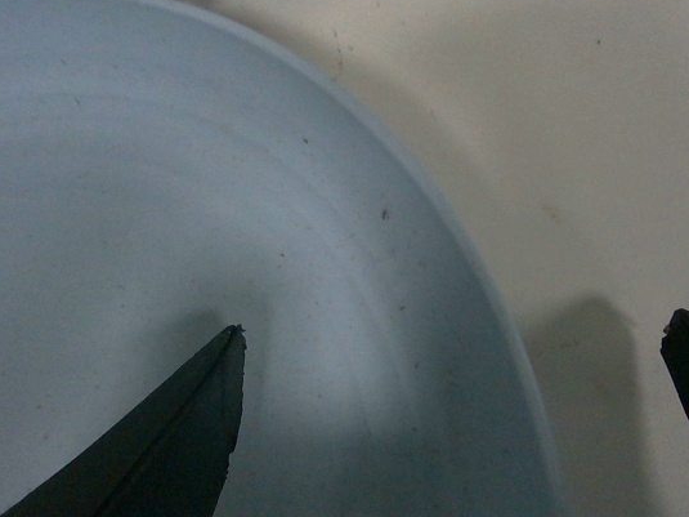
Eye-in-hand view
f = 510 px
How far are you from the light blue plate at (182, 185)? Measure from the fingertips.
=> Distance from the fingertips to the light blue plate at (182, 185): 6.7 cm.
